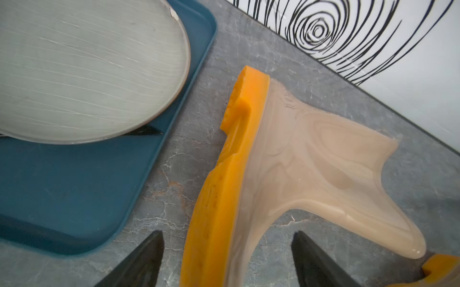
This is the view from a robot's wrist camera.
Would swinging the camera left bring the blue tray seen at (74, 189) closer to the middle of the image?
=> yes
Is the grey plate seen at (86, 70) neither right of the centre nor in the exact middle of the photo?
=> yes
